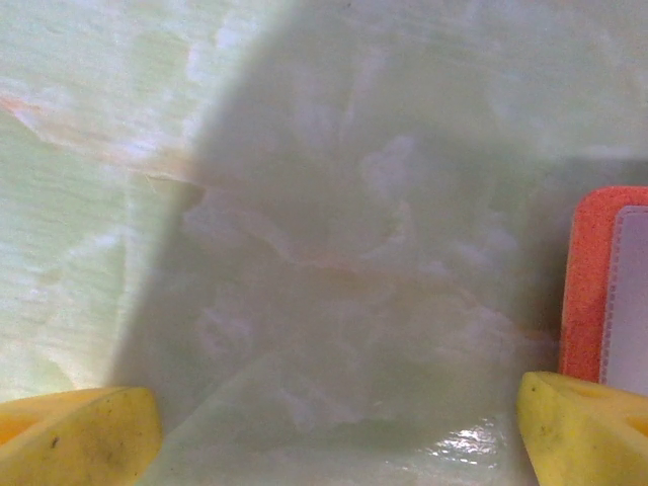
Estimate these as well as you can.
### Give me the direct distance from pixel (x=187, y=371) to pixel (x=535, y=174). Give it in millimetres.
roughly 93 millimetres

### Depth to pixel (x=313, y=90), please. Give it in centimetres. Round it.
9 centimetres from the camera.

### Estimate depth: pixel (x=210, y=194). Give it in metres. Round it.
I'd estimate 0.09 metres.

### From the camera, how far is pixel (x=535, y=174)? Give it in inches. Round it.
Its depth is about 4 inches.

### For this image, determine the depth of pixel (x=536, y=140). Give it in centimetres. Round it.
9 centimetres.

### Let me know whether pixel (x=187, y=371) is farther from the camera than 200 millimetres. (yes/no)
no

